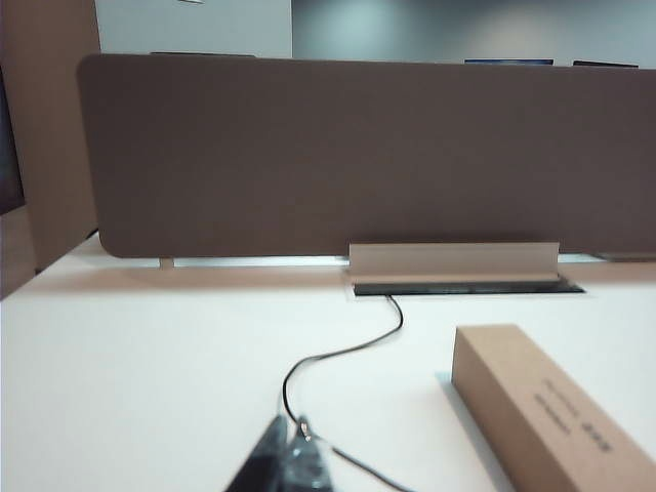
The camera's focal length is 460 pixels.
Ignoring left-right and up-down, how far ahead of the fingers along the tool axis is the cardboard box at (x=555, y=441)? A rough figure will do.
roughly 16 centimeters

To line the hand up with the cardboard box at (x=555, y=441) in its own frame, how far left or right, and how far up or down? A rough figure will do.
right: 16 centimeters, then down: 20 centimeters

